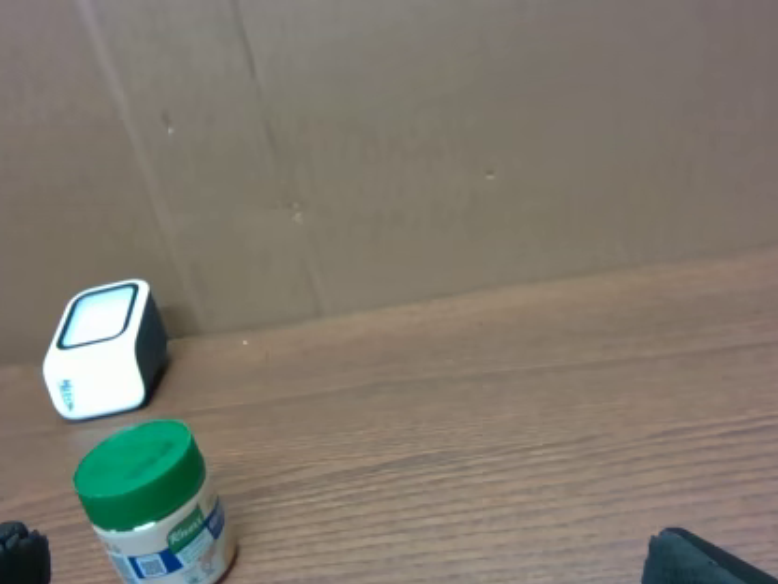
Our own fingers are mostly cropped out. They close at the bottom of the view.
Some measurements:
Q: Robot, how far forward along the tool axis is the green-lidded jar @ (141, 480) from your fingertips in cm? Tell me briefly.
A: About 17.5 cm along the axis.
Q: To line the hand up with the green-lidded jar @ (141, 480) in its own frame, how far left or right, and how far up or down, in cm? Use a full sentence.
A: Move the gripper 11.0 cm to the left and 12.2 cm down.
